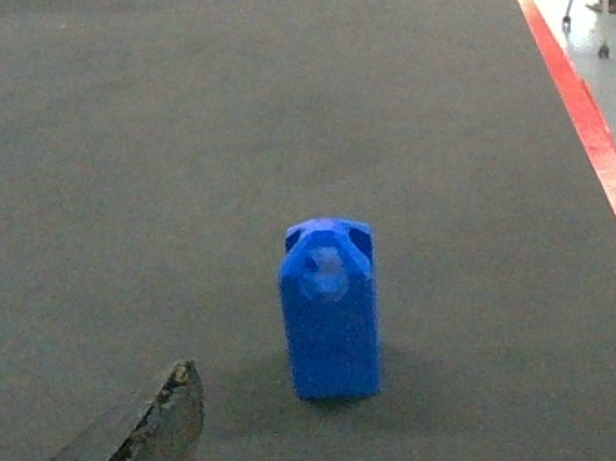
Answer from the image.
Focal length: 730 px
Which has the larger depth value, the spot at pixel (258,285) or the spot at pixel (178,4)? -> the spot at pixel (178,4)
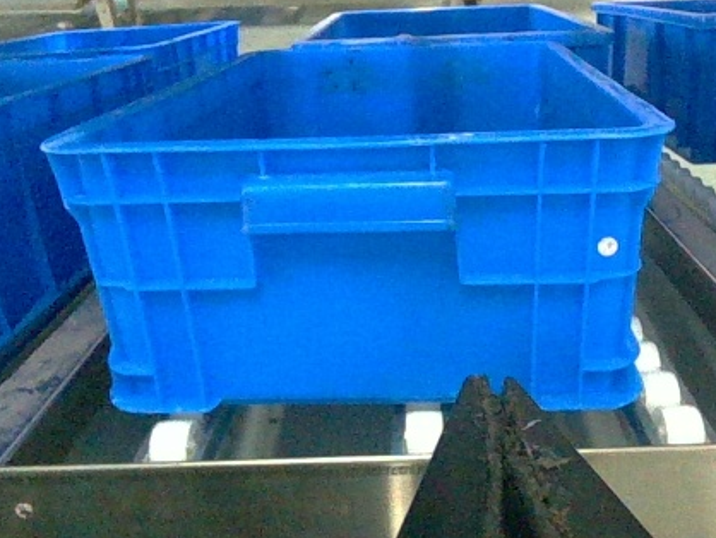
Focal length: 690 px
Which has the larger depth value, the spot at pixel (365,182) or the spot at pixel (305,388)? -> the spot at pixel (305,388)
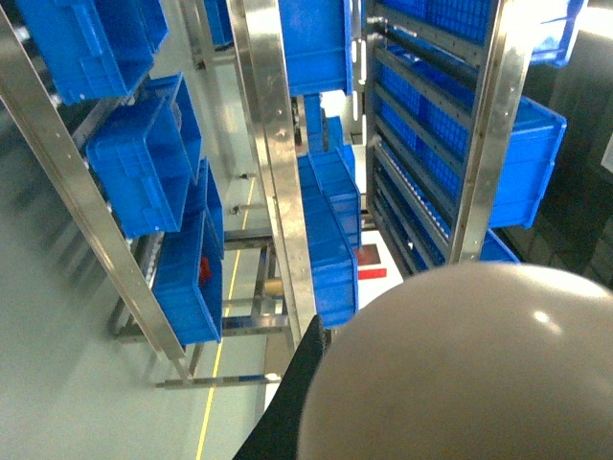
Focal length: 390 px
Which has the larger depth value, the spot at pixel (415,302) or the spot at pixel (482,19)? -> the spot at pixel (482,19)
